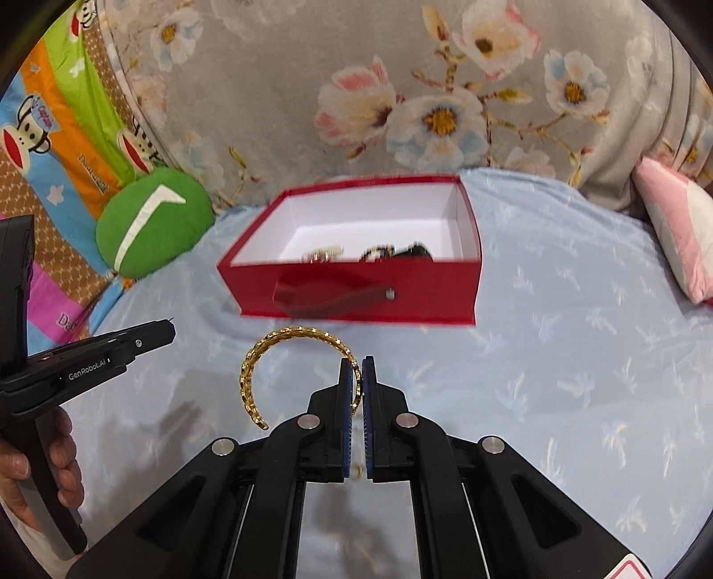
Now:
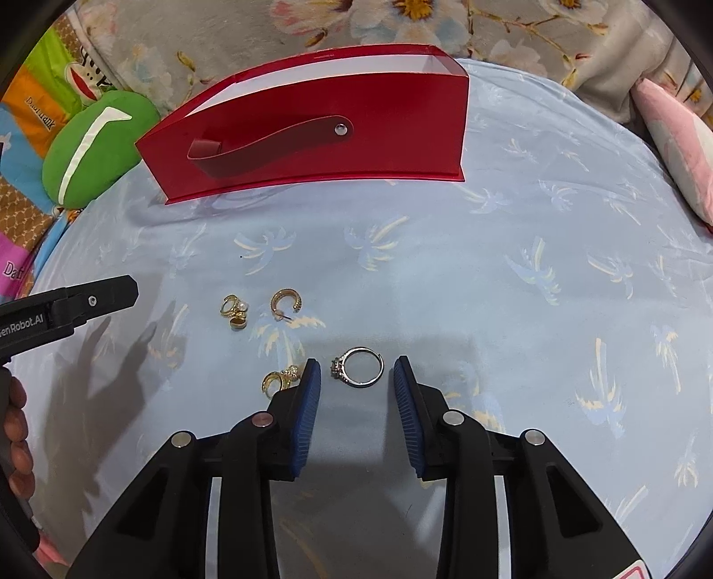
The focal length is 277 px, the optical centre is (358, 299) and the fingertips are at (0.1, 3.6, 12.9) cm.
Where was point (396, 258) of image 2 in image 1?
[425, 396]
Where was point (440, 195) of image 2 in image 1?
[457, 341]
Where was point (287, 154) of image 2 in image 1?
[351, 308]
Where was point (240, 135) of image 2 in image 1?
[314, 286]
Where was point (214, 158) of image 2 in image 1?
[297, 309]
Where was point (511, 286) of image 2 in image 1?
[495, 411]
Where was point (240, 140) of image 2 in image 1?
[316, 296]
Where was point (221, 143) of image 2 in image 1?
[297, 290]
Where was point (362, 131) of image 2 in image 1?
[405, 295]
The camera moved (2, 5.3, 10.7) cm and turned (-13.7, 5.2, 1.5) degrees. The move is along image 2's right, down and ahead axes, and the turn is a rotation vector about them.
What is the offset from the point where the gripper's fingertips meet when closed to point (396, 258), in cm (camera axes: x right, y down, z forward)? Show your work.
Match in image 1: (425, 396)
Lens distortion: too large to triangulate
Estimated depth ≈ 16.5 cm
Right of the camera = (x − centre x) × depth ÷ focal length = (396 − 358) × 16.5 ÷ 277 = 2.3 cm
Down from the camera = (y − centre y) × depth ÷ focal length = (258 − 299) × 16.5 ÷ 277 = -2.4 cm
From the fingertips = (right, down, depth) − fingertips = (2.3, -2.4, 16.5) − (0.1, 3.6, 12.9) = (2.2, -6.0, 3.6) cm
Between the fingers? no
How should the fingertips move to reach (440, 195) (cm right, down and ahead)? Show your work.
Match in image 1: (457, 341)
Lens distortion: too large to triangulate
Estimated depth ≈ 19.6 cm
Right of the camera ≈ 6.3 cm
Down from the camera ≈ -8.0 cm
From the fingertips = (right, down, depth) − fingertips = (6.3, -8.0, 19.6) − (0.1, 3.6, 12.9) = (6.2, -11.6, 6.7) cm
Between the fingers? no
